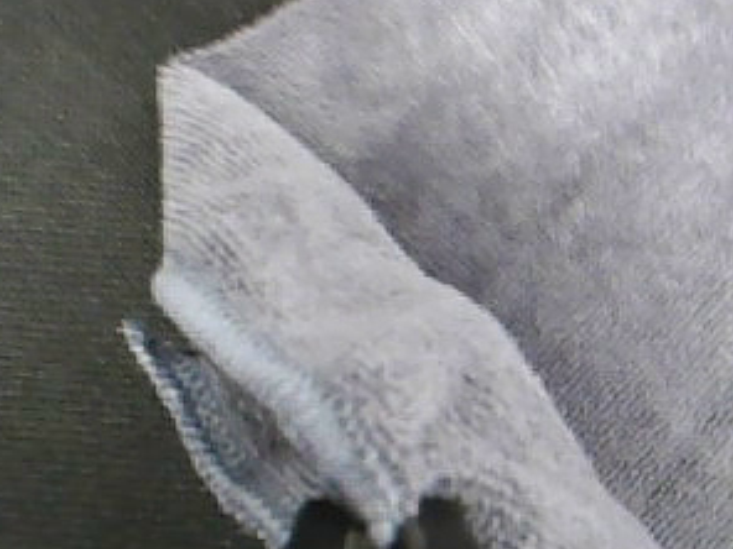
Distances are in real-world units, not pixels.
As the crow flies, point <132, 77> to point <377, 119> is 48 millimeters.
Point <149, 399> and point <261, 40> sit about 71 millimeters from each other.
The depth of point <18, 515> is 218 millimeters.
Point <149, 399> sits 221 millimeters from the camera.
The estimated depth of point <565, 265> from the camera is 223 millimeters.
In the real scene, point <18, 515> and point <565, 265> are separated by 108 millimeters, point to point.
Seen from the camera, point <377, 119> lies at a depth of 228 millimeters.
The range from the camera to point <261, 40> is 232 millimeters.
